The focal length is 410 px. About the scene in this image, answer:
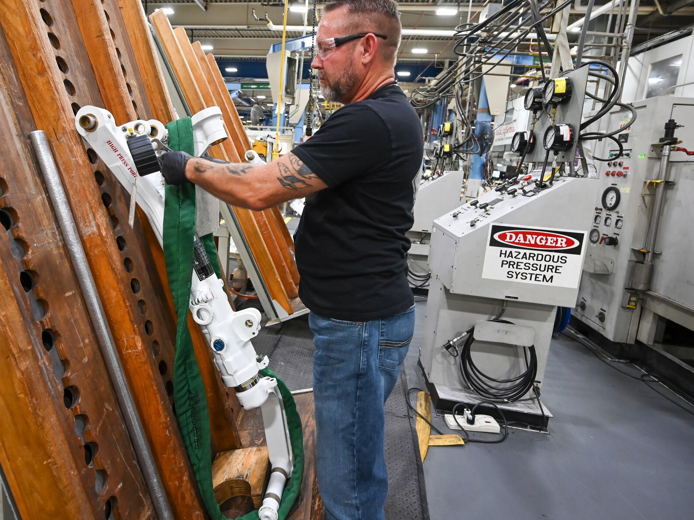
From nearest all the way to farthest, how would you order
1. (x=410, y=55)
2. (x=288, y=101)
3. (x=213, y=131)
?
(x=213, y=131), (x=288, y=101), (x=410, y=55)

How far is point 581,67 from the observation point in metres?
2.48

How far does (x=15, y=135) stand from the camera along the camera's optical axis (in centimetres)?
84

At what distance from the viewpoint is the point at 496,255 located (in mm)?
2334

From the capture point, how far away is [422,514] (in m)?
1.79

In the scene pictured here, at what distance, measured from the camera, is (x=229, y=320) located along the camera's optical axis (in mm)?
1109

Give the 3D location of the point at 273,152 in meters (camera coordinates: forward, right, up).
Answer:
(3.88, -0.71, 1.04)

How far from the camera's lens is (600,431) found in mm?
2686

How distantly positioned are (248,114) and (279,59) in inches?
307

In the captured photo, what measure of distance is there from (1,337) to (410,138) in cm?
102

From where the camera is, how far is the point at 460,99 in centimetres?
522

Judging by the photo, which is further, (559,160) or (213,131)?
(559,160)

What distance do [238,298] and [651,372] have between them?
11.7 ft

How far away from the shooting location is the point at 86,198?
3.11 ft

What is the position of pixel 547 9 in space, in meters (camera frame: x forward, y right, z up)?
(4.29, 2.05, 2.58)

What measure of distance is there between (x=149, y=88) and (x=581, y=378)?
3558 millimetres

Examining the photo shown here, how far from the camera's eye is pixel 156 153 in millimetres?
966

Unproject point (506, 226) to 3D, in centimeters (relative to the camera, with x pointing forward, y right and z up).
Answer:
(229, 86, 19)

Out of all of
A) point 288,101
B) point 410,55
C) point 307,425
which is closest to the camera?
point 307,425

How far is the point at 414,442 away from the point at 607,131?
342 centimetres

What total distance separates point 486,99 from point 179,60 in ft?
16.2

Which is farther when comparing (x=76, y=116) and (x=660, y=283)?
(x=660, y=283)
